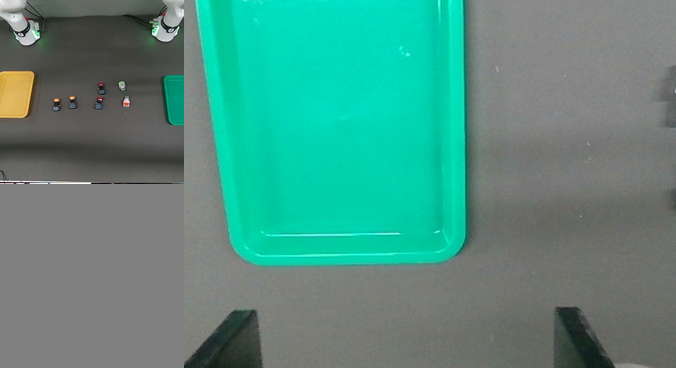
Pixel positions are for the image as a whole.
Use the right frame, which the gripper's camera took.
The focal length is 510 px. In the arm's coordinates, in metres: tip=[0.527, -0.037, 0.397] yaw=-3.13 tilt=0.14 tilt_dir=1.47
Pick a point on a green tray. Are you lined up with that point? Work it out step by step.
Green tray: at (339, 108)
Where the gripper would land: (436, 125)
Offset right in the image ≈ -0.105 m
Offset up in the image ≈ 0.021 m
Image right, in the arm's axes = (cos(yaw), sin(yaw)) = (cos(-3.13), sin(-3.13)) = (-1.000, -0.012)
Image up, in the arm's axes = (-sin(yaw), cos(yaw)) = (0.012, -1.000)
Move = offset right * image right + offset up * image up = -0.105 * (-1.000, -0.012) + 0.021 * (0.012, -1.000) = (0.105, -0.020) m
Target = tip + move = (0.527, -0.037) + (0.105, -0.020) = (0.632, -0.057) m
Distance to move = sqrt(0.105^2 + (-0.020)^2) = 0.107 m
Lined up (within 0.02 m)? 0.107 >= 0.02, so no
